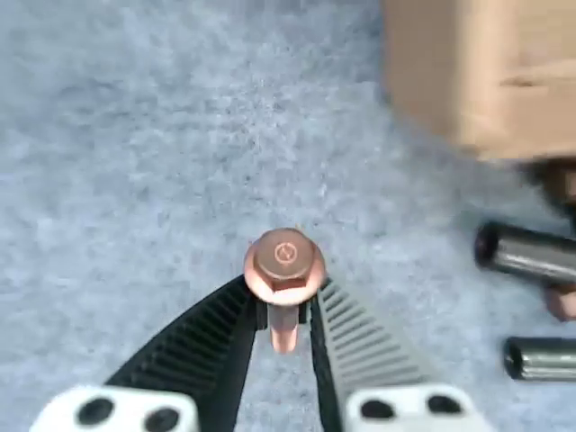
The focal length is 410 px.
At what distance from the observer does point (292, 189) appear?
151mm

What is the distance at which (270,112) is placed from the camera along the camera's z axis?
0.139 m

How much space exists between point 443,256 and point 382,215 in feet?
0.102

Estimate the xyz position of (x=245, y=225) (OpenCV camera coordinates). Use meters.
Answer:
(-0.017, 0.004, 0.158)

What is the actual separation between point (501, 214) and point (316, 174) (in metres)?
0.072

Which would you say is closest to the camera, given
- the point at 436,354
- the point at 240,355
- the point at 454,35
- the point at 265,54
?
the point at 454,35

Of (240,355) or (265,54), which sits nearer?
(240,355)

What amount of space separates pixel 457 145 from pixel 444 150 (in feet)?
0.232

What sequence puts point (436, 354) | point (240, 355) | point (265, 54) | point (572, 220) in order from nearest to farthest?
point (240, 355) < point (265, 54) < point (572, 220) < point (436, 354)

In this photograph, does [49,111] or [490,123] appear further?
[49,111]

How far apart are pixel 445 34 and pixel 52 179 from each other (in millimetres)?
141

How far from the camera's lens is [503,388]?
18.6 cm

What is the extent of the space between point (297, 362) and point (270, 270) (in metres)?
0.093

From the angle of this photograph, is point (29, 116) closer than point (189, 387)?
No

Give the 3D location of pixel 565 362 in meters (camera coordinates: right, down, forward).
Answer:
(0.115, 0.061, 0.168)

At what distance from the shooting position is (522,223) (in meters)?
0.155

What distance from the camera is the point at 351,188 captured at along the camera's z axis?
150 mm

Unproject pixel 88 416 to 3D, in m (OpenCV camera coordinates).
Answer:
(-0.035, 0.036, 0.072)

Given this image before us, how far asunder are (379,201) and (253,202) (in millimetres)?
47

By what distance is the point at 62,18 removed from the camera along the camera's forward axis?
0.128 meters

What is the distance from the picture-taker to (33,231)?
0.527 feet

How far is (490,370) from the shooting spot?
0.600 ft

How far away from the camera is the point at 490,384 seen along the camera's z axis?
0.610 ft
